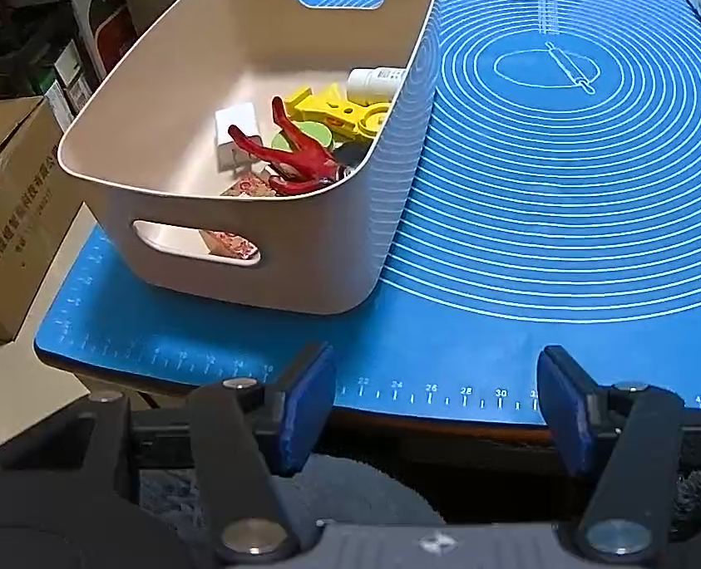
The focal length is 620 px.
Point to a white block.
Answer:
[228, 119]

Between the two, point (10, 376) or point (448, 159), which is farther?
point (10, 376)

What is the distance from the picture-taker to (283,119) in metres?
0.468

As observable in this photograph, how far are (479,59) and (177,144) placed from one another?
28.6cm

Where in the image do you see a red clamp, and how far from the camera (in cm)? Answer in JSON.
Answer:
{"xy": [292, 161], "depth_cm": 42.2}

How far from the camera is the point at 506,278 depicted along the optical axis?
39.2cm

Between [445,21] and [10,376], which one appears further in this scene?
[10,376]

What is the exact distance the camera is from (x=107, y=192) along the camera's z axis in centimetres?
32.3

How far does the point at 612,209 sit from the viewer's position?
41.2cm

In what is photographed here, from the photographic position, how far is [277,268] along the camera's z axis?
0.345 m

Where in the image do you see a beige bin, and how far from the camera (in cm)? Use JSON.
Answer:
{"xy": [303, 238], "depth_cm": 31.8}

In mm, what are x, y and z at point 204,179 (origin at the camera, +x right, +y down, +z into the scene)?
(-118, -81, 482)

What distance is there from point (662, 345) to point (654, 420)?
0.978ft

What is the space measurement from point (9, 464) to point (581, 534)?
0.244 ft

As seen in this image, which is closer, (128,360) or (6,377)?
(128,360)

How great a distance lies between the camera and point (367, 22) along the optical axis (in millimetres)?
515

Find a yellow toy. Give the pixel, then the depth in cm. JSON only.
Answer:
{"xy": [339, 110], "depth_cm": 48.1}

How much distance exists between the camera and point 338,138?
483 mm

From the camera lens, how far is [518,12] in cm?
58.9

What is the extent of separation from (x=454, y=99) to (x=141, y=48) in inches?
10.38

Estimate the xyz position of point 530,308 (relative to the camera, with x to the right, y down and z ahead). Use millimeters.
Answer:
(111, 16, 375)

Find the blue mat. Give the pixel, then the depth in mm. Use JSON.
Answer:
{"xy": [604, 182], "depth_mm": 428}

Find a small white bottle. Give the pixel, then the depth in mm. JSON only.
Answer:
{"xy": [372, 80], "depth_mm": 476}
